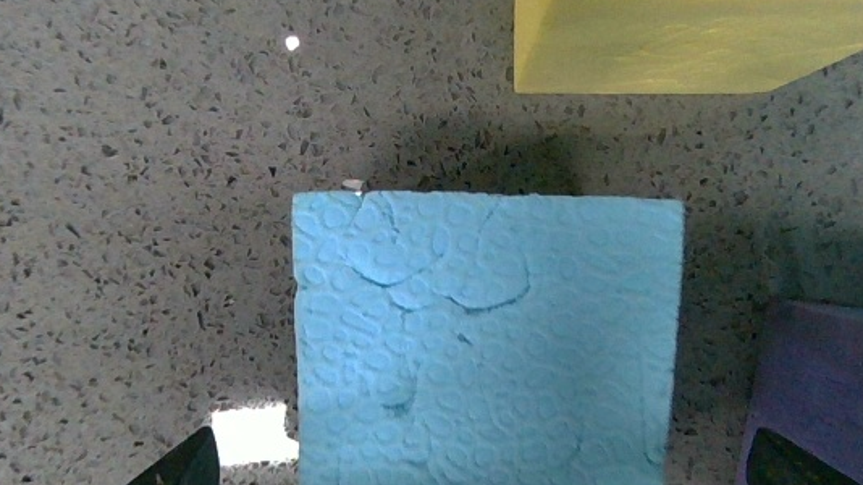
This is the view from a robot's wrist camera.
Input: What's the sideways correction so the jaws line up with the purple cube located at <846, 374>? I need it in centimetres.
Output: right: 6.7 centimetres
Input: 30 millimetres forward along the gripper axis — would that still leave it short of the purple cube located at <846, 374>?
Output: no
